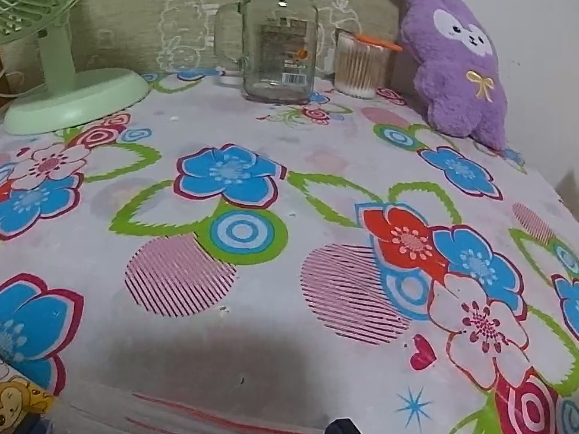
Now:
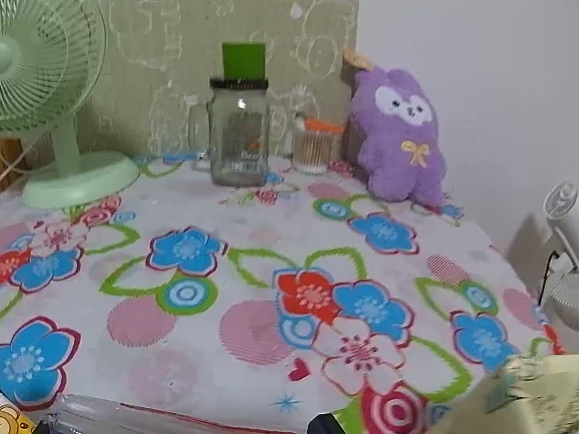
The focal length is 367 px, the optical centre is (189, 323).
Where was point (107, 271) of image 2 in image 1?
[118, 202]
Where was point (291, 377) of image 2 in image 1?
[413, 364]
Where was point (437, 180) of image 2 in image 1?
[501, 118]
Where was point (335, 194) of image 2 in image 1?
[394, 121]
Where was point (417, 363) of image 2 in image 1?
[539, 342]
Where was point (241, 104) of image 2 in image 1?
[283, 4]
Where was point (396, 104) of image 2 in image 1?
[456, 30]
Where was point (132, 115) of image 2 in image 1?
[138, 27]
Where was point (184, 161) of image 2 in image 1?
[204, 77]
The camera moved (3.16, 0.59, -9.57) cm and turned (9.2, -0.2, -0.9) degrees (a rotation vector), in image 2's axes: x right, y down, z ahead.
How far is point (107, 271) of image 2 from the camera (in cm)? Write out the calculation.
Match in image 1: (118, 202)
Lens distortion: too large to triangulate
Estimated depth ~ 32.0 cm
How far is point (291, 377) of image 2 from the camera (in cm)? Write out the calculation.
Match in image 1: (413, 364)
Lens distortion: too large to triangulate
Estimated depth ~ 22.7 cm
